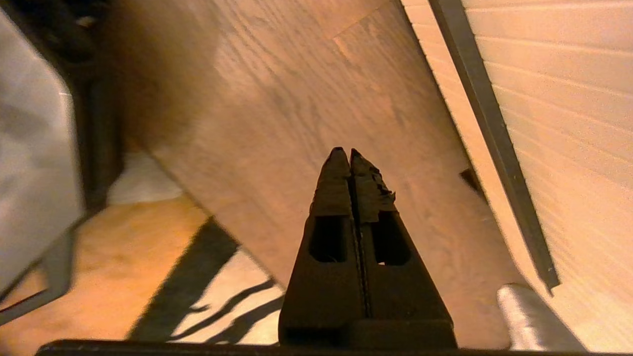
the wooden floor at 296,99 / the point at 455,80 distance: 0.261 m
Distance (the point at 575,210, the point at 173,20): 0.537 m
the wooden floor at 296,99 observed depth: 0.537 m
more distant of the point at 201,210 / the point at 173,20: the point at 201,210
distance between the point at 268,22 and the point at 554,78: 0.409 m
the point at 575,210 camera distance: 0.245 m
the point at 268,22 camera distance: 0.484 m
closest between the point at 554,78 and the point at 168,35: the point at 554,78
